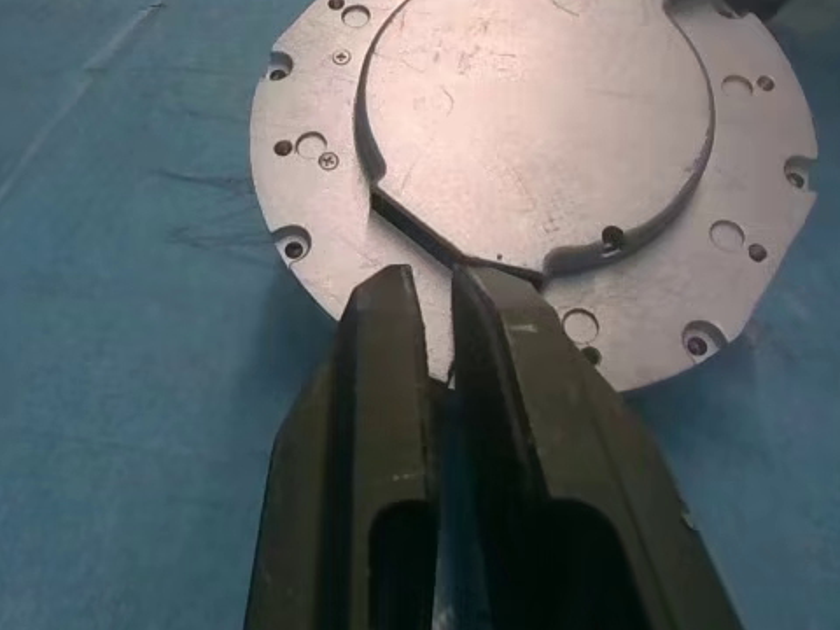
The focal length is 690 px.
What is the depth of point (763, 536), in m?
0.110
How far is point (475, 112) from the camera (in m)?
0.116
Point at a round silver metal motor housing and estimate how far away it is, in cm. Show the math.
Pixel: (487, 98)
Opposite edges: (302, 18), (762, 292)
Apparent size = √((762 − 302)² + (292 − 18)²) = 535 px
True size ≈ 9.3 cm
Depth = focal length × true size / apparent size = 690 × 9.3 / 535 = 12.0 cm
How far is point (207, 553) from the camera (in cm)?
11.6
